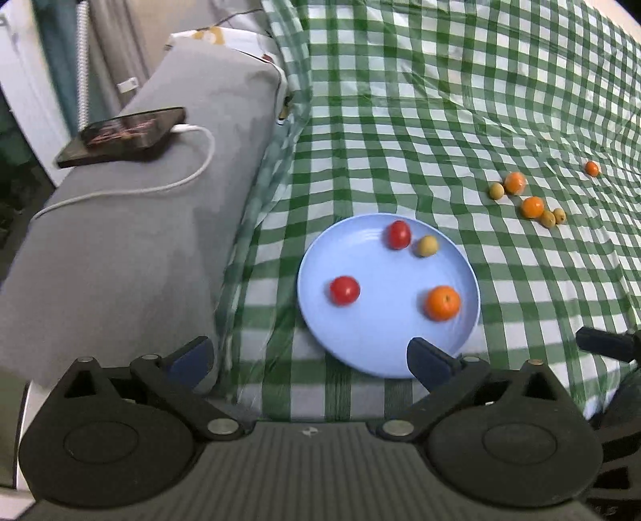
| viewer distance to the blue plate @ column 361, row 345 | 28 centimetres |
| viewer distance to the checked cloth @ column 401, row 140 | 49 centimetres |
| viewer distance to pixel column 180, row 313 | 22 centimetres |
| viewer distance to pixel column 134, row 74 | 57 centimetres |
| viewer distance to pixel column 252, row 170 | 37 centimetres |
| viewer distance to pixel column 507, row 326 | 29 centimetres |
